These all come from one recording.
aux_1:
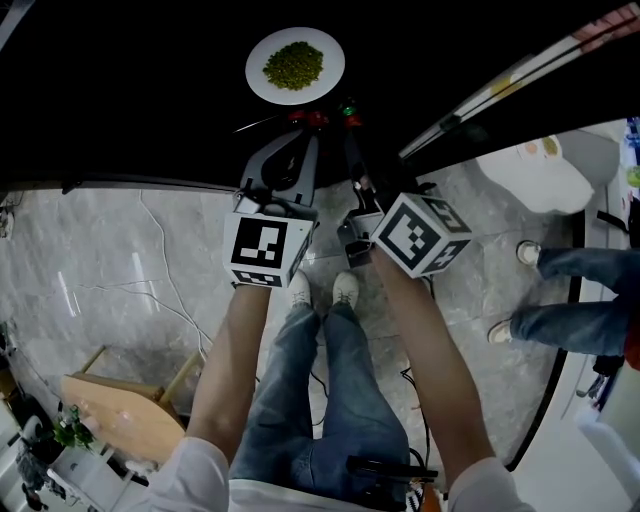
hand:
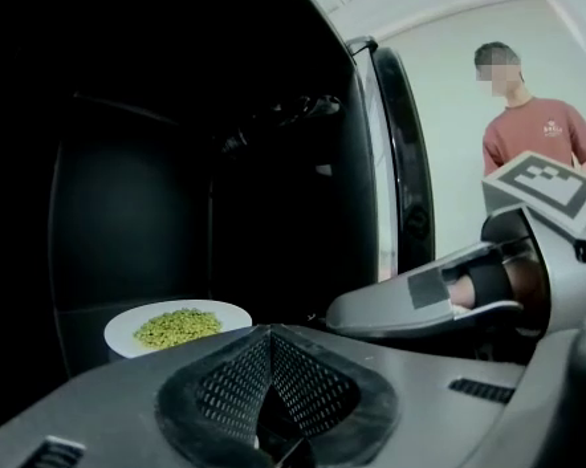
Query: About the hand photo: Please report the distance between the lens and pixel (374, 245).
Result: 0.220 meters, roughly.
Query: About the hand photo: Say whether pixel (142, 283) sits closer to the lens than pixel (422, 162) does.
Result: no
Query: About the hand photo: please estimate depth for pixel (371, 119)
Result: 0.225 meters from the camera.
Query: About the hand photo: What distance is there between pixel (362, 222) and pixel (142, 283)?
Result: 0.330 meters or so.
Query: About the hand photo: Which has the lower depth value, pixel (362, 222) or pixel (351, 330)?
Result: Pixel (351, 330), it seems.
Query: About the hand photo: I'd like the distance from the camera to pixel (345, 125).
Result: The camera is 0.229 meters from pixel (345, 125).
